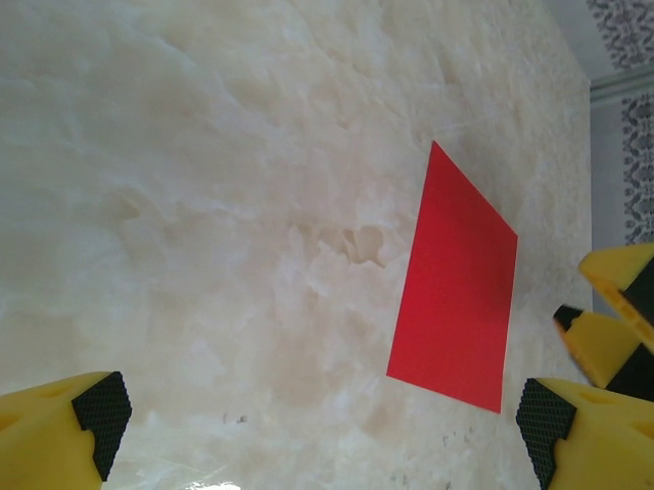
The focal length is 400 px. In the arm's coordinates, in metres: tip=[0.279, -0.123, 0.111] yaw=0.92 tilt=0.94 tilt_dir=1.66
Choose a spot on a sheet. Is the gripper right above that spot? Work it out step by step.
Sheet: at (455, 296)
Going straight down, the gripper lands at: (148, 351)
Offset right in the picture ≈ 0.255 m
Offset up in the picture ≈ 0.023 m
Picture right, in the arm's axes = (cos(yaw), sin(yaw)) = (cos(0.92), sin(0.92)) = (0.606, 0.796)
Picture up, in the arm's axes = (-sin(yaw), cos(yaw)) = (-0.796, 0.606)
Move = offset right × picture right + offset up × picture up = 0.255 × (0.606, 0.796) + 0.023 × (-0.796, 0.606) = (0.136, 0.217) m
Target = tip + move = (0.279, -0.123) + (0.136, 0.217) = (0.415, 0.094) m
Distance to move = √(0.136² + 0.217²) = 0.256 m
Lined up (within 0.02 m)? 0.256 ≥ 0.02, so no
